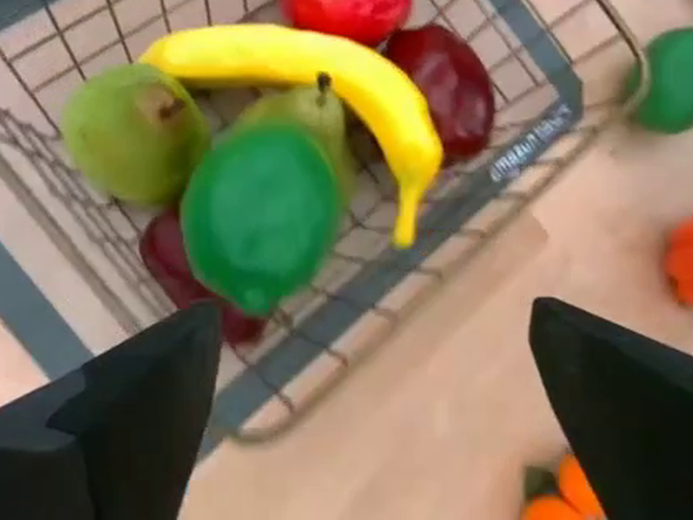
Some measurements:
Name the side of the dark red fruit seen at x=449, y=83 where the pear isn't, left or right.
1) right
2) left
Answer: 1
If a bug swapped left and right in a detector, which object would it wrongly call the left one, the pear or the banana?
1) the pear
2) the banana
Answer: 2
